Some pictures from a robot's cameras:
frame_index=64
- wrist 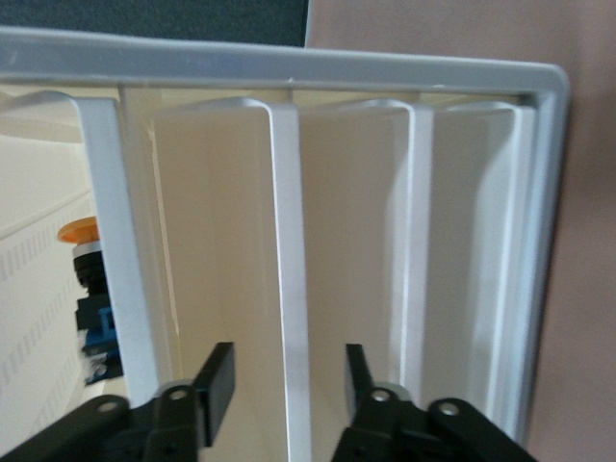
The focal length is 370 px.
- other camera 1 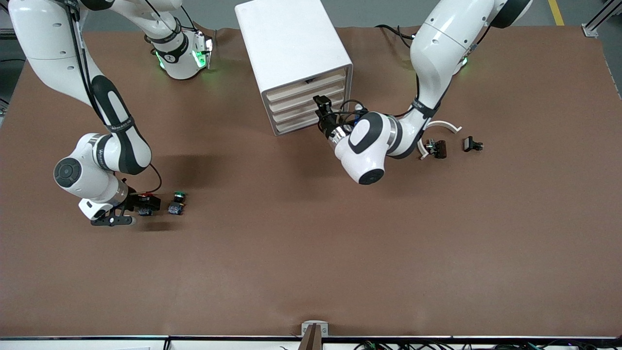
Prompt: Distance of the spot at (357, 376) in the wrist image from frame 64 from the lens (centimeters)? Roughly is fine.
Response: I'd say 13 centimetres.

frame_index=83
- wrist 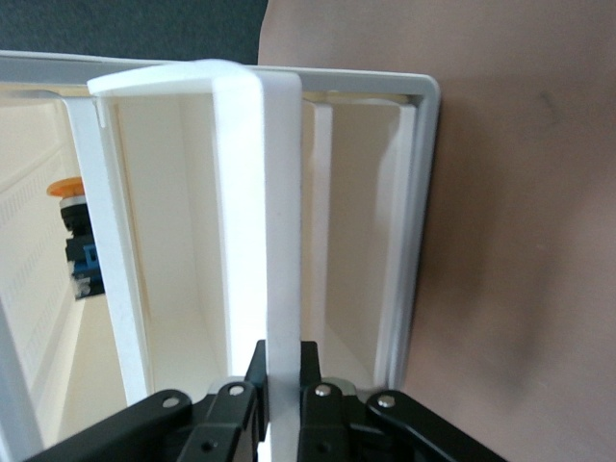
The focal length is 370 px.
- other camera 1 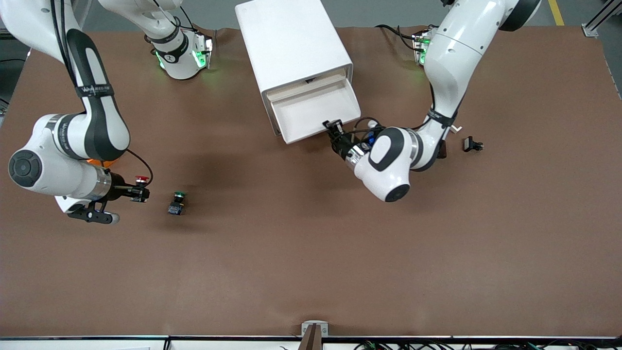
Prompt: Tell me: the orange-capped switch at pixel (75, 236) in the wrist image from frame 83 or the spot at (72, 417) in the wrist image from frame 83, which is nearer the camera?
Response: The orange-capped switch at pixel (75, 236) in the wrist image from frame 83 is closest.

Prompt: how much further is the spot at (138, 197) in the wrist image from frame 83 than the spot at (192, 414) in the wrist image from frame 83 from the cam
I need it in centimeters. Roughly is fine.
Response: The spot at (138, 197) in the wrist image from frame 83 sits 20 centimetres further back.

